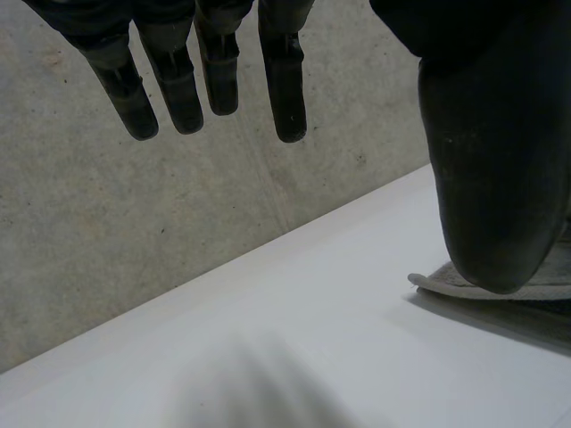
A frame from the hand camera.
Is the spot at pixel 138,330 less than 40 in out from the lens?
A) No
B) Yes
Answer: B)
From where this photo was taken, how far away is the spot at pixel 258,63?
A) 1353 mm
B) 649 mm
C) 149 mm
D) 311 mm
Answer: B)
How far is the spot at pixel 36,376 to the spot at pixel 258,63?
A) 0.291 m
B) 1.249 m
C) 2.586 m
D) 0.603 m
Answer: D)
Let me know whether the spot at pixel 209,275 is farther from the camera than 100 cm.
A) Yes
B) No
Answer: B)
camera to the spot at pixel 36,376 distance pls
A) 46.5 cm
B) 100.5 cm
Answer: A)
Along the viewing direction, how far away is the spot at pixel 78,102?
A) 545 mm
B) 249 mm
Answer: A)
